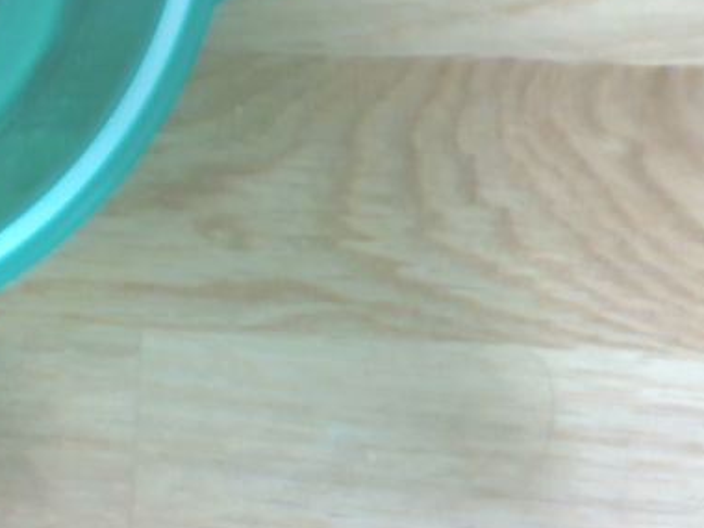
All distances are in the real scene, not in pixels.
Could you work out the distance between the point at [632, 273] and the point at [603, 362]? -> 1.7 cm.
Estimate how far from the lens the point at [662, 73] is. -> 21.2 cm.
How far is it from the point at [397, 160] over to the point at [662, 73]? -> 5.1 cm.
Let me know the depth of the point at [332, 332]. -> 20.6 cm.
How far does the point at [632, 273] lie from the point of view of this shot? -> 21.0 cm.
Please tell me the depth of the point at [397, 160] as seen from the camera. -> 20.9 cm.
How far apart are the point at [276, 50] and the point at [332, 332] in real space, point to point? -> 5.3 cm.
